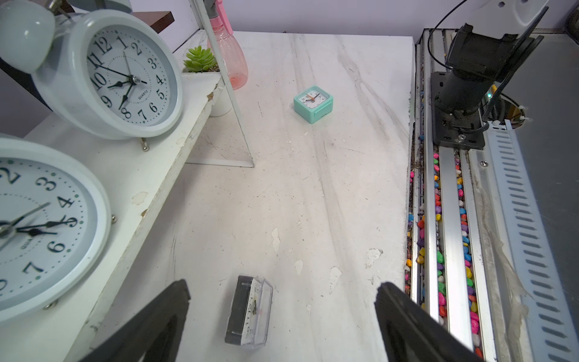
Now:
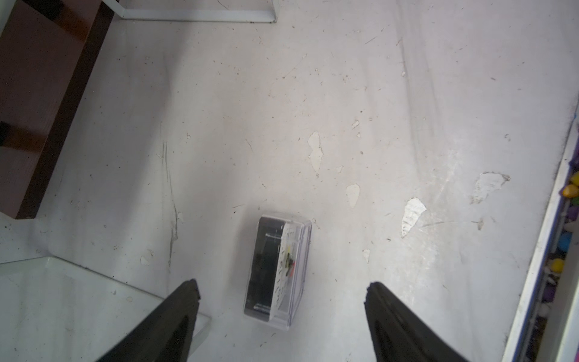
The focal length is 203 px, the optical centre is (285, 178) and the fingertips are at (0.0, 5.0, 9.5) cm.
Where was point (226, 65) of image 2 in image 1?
[223, 189]
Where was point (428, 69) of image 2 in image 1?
[335, 193]
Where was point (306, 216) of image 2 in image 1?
[270, 283]
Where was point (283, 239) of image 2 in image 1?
[252, 290]
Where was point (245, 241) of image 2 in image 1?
[224, 307]
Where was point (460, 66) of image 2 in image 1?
[350, 192]
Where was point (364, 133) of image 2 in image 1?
[304, 228]
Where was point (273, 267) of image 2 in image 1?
[245, 305]
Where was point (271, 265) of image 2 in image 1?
[243, 302]
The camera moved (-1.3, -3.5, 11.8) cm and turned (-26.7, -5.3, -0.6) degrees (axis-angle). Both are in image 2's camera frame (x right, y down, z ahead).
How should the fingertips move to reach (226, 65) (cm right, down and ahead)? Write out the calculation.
Match in image 1: (223, 189)
Lens distortion: small, but non-square pixels can throw off triangulation
Depth ≈ 21.4 cm
Right of the camera ≈ -6.2 cm
Down from the camera ≈ -11.2 cm
From the fingertips = (right, down, depth) - fingertips = (-6.2, -11.2, 21.4) - (0.0, 5.0, 9.5) = (-6.2, -16.2, 11.9) cm
Would closing now pinch that exact spot? no
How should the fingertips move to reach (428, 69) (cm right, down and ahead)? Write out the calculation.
Match in image 1: (335, 193)
Lens distortion: small
With the camera's turn undone = (335, 193) rotated by (26.7, 5.3, 0.6) degrees = (361, 94)
Shift in x = 361 - 428 = -67 px
Pixels from centre = 361 - 285 = 76 px
Depth = (focal length · move right - pixels from centre · move ahead) / shift = (203 · (-1.3) - 76 · 11.8) / (-67) = (-263.9 - 896.8) / (-67) = -1160.7 / (-67) = 17.3 cm
Right of the camera ≈ 12.2 cm
Down from the camera ≈ -8.7 cm
From the fingertips = (right, down, depth) - fingertips = (12.2, -8.7, 17.3) - (0.0, 5.0, 9.5) = (12.2, -13.7, 7.8) cm
Would closing now pinch that exact spot? no
